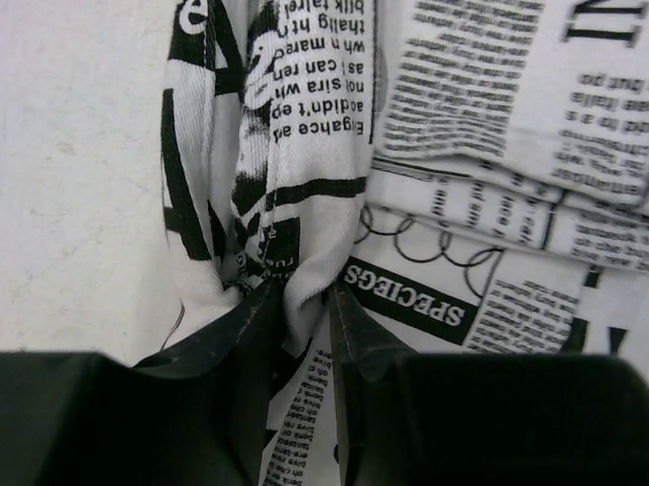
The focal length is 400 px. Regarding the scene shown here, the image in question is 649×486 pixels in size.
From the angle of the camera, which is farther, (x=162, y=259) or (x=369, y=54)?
(x=162, y=259)

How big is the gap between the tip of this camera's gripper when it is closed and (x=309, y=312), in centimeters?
1.1

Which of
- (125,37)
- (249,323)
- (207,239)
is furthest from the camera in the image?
(125,37)

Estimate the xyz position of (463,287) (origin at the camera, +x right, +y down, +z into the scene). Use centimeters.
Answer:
(5.2, 1.4, 14.0)

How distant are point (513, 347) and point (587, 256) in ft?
0.132

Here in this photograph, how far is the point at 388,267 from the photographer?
141 millimetres

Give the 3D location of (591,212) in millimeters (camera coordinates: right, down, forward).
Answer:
(91, -11, 130)

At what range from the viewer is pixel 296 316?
136 mm

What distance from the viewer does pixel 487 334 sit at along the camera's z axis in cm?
14.4

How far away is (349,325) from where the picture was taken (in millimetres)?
98

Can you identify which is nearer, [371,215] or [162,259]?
[371,215]

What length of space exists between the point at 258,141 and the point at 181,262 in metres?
0.048

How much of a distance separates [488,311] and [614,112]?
0.076 m

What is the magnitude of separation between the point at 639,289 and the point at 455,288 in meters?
0.062

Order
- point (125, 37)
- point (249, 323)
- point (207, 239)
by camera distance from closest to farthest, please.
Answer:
1. point (249, 323)
2. point (207, 239)
3. point (125, 37)

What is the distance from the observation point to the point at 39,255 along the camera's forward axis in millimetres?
178

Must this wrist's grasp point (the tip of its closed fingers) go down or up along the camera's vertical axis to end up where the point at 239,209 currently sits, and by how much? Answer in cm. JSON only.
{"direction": "up", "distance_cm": 3.0}

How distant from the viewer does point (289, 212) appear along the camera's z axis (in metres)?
0.128

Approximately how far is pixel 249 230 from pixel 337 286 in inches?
1.39

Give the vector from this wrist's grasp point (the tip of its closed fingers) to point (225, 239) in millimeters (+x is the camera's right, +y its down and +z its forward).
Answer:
(-27, -19, -8)

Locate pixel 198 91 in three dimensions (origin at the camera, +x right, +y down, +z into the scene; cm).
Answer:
(-3.7, -4.9, 12.4)

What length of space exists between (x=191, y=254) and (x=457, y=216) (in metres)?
0.089

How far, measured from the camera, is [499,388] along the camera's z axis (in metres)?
0.033

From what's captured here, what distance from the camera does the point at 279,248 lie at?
131 millimetres

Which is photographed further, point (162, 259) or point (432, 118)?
point (162, 259)

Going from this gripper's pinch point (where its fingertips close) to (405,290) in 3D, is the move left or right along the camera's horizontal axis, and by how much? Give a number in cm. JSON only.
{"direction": "right", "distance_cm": 3.7}

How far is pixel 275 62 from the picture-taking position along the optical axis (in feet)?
0.408
